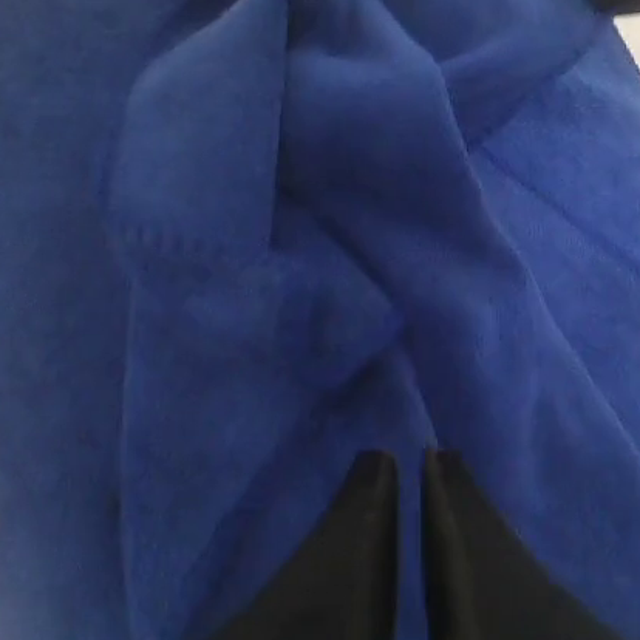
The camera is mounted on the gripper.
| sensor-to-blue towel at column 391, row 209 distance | 236 millimetres. |
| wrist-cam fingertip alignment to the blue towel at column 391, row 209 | Left by 3 millimetres, up by 16 millimetres. |
